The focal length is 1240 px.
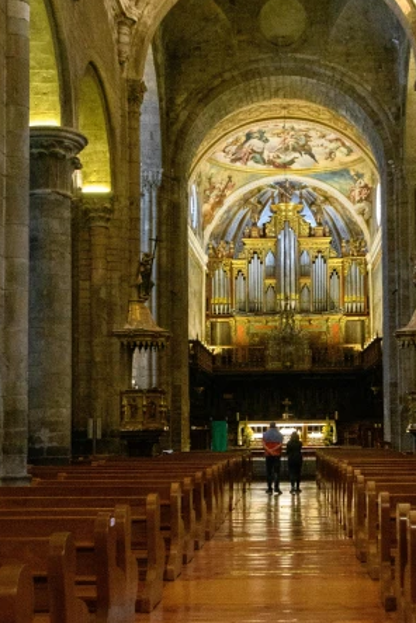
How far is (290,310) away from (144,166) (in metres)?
18.3

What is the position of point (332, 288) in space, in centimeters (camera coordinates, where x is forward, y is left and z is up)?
(5255, -529, 99)

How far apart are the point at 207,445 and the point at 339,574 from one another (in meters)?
30.6

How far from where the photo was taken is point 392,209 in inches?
1328

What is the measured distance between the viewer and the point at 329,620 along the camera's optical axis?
24.8 ft

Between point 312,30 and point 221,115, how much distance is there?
3.84 meters

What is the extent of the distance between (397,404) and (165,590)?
23.4 metres

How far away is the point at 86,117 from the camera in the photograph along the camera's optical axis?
24.4 metres

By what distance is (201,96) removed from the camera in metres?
34.9

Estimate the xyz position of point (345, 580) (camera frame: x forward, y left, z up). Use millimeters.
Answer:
(9599, -1052, -2060)

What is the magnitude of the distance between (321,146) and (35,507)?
1625 inches

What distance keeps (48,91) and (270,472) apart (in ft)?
27.7

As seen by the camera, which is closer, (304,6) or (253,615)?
(253,615)

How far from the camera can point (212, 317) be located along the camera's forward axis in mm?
52399

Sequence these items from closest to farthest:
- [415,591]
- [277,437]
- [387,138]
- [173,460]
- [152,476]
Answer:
1. [415,591]
2. [152,476]
3. [173,460]
4. [277,437]
5. [387,138]

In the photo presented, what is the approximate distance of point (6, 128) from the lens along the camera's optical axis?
14328 mm

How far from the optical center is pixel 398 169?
33.1 metres

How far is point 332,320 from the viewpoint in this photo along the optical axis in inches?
2041

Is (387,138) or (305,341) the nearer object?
(387,138)

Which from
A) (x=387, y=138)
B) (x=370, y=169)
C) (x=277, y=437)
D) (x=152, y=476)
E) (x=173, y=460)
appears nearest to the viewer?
(x=152, y=476)

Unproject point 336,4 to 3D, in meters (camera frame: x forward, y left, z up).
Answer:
(34.28, -3.61, 8.62)

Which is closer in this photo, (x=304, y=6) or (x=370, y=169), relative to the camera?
(x=304, y=6)

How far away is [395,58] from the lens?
34105 millimetres
